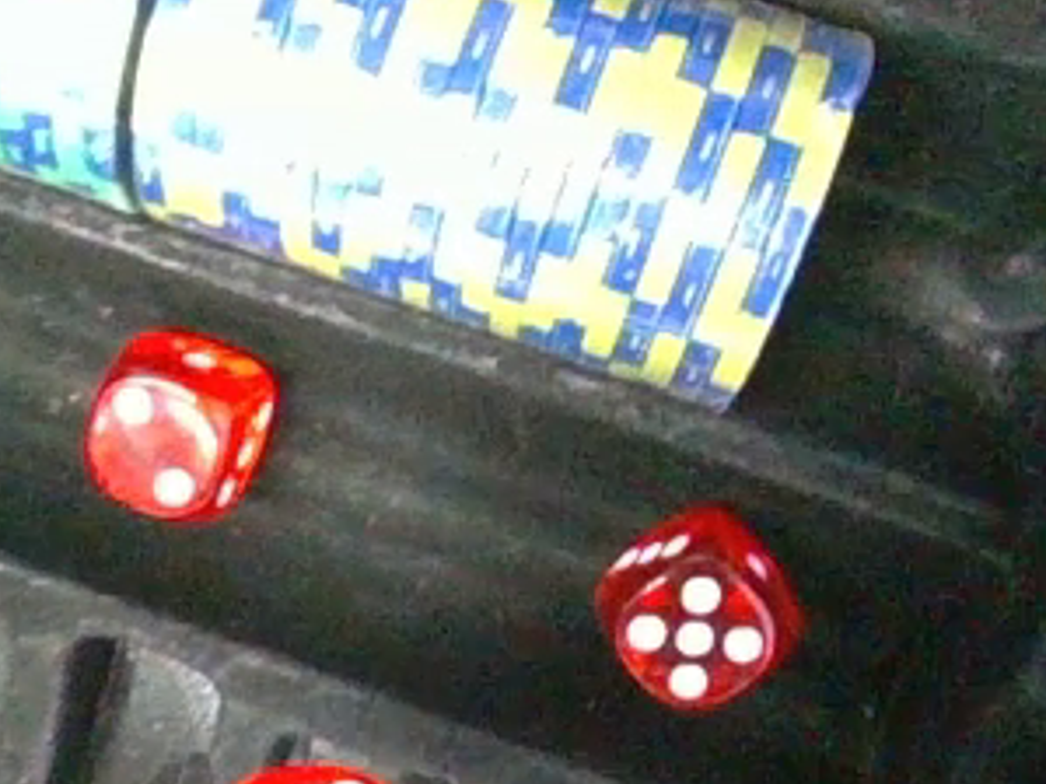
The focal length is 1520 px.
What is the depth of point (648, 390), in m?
0.16
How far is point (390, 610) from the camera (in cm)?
19.1
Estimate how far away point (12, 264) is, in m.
0.18
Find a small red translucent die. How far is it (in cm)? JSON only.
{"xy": [187, 393], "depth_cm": 17.6}
